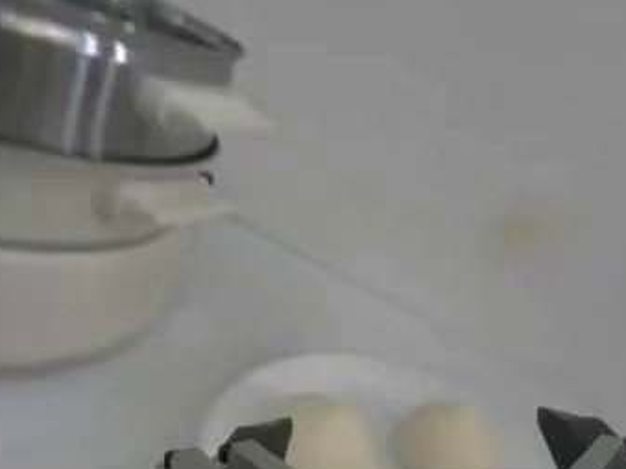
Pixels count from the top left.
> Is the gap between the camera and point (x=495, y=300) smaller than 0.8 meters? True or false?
true
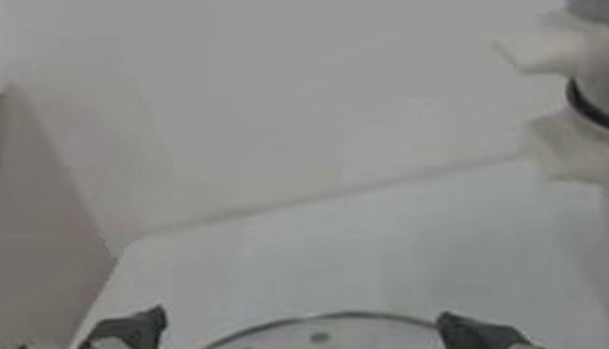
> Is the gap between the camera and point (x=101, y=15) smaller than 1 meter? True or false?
true
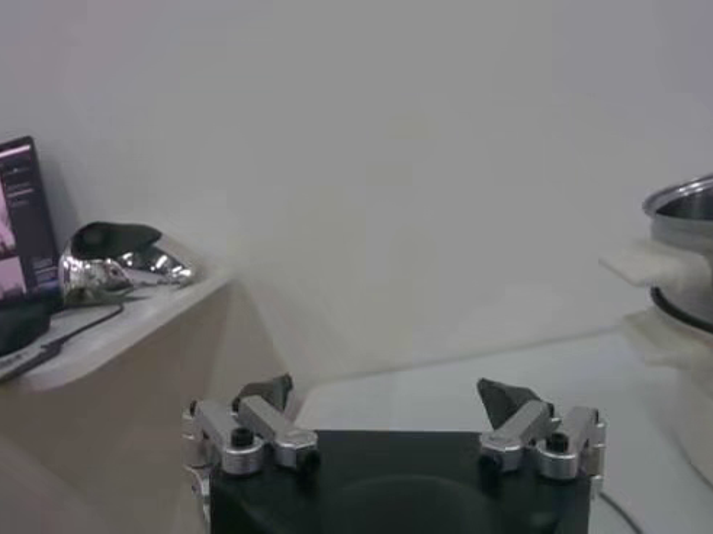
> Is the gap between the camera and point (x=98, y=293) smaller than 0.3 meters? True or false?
false
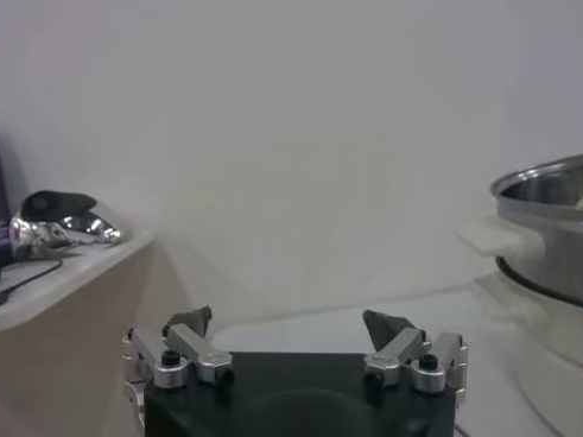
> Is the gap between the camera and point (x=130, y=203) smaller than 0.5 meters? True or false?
false
